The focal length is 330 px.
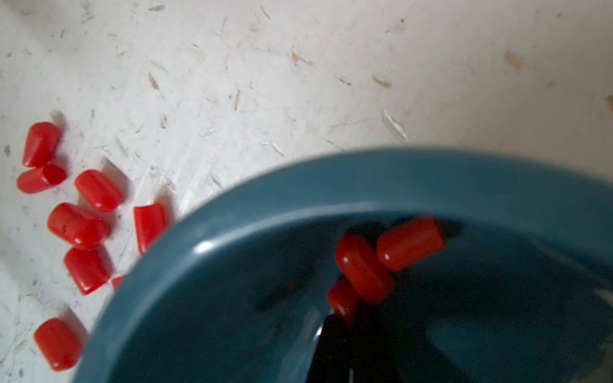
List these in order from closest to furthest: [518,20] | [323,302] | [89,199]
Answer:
1. [518,20]
2. [323,302]
3. [89,199]

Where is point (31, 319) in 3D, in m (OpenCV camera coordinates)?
(-0.117, 0.049, 0.165)

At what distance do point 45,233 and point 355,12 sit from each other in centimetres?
15.3

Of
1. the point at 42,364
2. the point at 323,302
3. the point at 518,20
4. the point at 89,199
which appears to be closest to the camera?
the point at 518,20

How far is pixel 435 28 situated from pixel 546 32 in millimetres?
28

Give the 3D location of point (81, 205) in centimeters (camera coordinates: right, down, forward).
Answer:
(-8.9, 0.4, 14.6)

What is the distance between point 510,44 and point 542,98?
0.052ft

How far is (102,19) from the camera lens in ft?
0.43

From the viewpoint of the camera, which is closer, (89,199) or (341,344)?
(341,344)

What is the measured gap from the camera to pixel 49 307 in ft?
0.53

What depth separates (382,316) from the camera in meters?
0.10

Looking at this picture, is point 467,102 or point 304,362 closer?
point 467,102

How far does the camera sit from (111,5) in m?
0.13

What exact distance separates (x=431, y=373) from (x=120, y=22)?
0.15m

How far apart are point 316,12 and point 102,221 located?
0.11m

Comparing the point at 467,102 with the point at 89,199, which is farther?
the point at 89,199

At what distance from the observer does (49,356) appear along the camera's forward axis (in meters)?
0.15

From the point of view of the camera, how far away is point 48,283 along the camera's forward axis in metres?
0.16

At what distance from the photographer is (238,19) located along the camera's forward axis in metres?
0.11

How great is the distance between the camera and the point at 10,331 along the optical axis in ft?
0.56

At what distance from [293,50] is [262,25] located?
1.4 cm

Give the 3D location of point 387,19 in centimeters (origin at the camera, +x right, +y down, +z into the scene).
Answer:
(2.4, -4.7, 9.1)

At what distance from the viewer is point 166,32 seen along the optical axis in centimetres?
12.1
